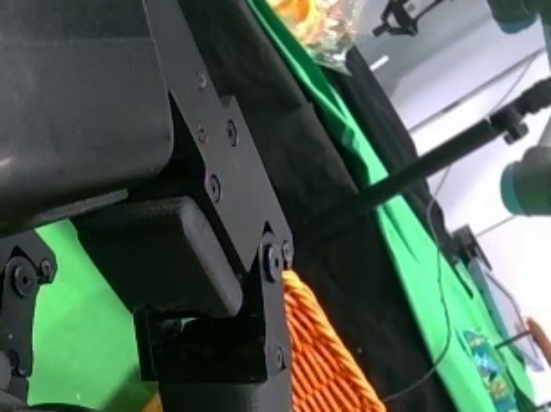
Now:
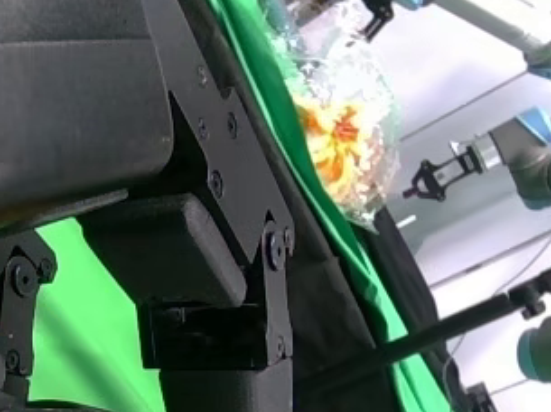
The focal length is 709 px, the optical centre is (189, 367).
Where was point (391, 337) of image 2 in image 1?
[372, 180]
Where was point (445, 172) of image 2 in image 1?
[415, 3]
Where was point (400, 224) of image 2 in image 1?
[372, 67]
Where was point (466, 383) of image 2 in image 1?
[452, 227]
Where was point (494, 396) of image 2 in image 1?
[479, 238]
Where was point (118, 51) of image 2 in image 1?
on the gripper
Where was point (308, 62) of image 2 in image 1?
out of view
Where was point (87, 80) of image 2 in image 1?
on the gripper
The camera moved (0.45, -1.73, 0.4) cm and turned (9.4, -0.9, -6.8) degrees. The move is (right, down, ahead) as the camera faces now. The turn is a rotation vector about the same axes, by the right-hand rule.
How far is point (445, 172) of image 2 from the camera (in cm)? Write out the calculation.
In image 1: (415, 3)
Lens distortion: small
With the camera's turn undone = (415, 3) rotated by (-9.4, 0.9, 6.8) degrees = (445, 165)
Parallax in y = 165 - 172 = -7 px, too small to triangulate
Depth ≈ 121.3 cm
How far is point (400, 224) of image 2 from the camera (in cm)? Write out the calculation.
In image 1: (372, 67)
Lens distortion: small
With the camera's turn undone = (372, 67) rotated by (-9.4, 0.9, 6.8) degrees = (400, 218)
Parallax in y = 218 - 224 = -6 px, too small to triangulate
Depth ≈ 139.8 cm
